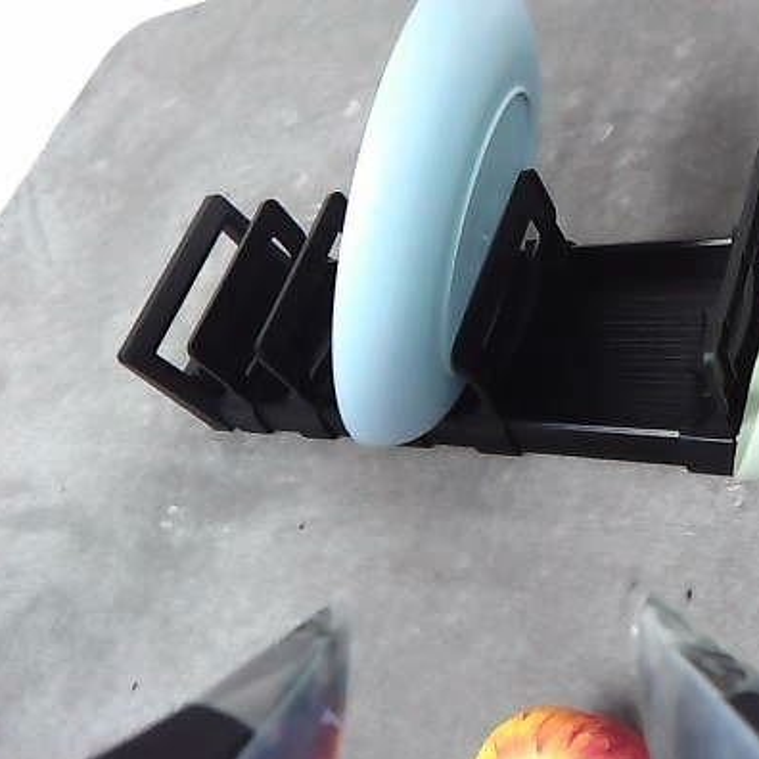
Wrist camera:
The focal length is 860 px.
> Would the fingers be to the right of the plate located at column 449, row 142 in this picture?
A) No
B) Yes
B
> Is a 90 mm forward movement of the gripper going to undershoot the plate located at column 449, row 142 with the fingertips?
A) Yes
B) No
A
